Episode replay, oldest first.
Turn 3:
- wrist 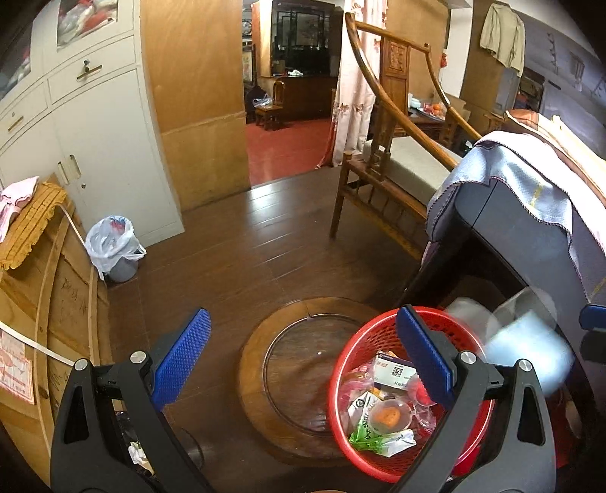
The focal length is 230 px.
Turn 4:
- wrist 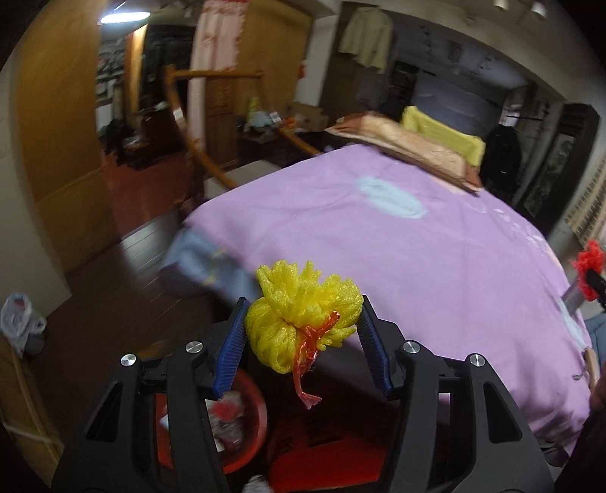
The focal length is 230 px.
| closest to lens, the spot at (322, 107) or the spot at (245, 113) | the spot at (245, 113) |
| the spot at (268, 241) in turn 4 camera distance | 10.0 inches |
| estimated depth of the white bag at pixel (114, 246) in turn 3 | 28.8 inches |
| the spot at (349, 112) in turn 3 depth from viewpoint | 60.8 inches |
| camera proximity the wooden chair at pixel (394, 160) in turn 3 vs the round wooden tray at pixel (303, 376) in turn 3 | the round wooden tray |
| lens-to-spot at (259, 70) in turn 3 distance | 110.8 inches |
